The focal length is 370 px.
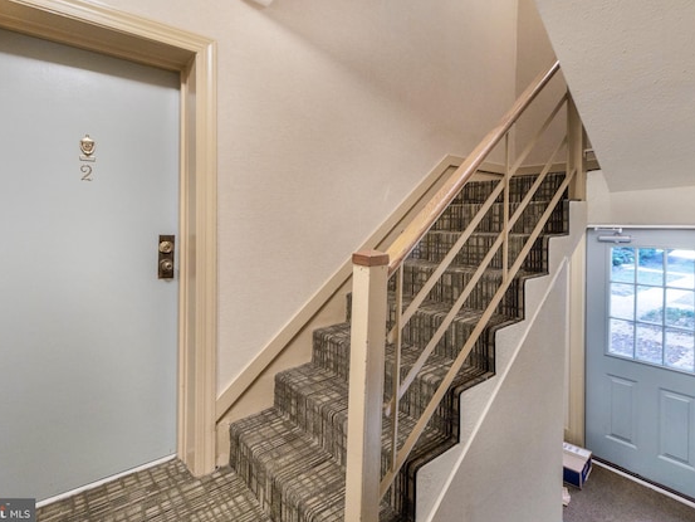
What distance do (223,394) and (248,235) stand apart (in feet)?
2.25

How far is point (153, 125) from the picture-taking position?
61.4 inches

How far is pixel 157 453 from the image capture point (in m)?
1.62

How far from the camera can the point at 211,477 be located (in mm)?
1527

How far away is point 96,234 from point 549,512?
7.96 ft

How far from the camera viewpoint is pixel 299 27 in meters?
1.79

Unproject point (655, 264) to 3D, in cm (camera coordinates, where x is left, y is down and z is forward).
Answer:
(-227, 3, 273)

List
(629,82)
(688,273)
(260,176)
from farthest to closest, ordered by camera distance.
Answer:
(688,273) → (260,176) → (629,82)

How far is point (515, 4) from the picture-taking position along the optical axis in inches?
120

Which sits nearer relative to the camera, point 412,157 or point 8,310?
point 8,310

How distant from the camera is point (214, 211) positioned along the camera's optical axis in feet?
5.01

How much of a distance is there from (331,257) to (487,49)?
83.2 inches

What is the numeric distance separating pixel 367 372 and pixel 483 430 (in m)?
0.68

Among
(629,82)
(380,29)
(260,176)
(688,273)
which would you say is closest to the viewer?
(629,82)

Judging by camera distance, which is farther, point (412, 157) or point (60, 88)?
point (412, 157)

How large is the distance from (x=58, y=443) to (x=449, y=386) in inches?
57.9

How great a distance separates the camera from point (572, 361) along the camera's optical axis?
3.17m

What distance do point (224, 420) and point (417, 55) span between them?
7.58 feet

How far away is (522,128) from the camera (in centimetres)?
307

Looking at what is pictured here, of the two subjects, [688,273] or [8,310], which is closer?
[8,310]

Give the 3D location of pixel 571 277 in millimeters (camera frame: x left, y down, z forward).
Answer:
(-1893, 138, 3143)

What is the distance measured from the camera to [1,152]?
130 centimetres

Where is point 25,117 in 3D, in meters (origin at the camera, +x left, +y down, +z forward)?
(1.14, -0.51, 1.33)
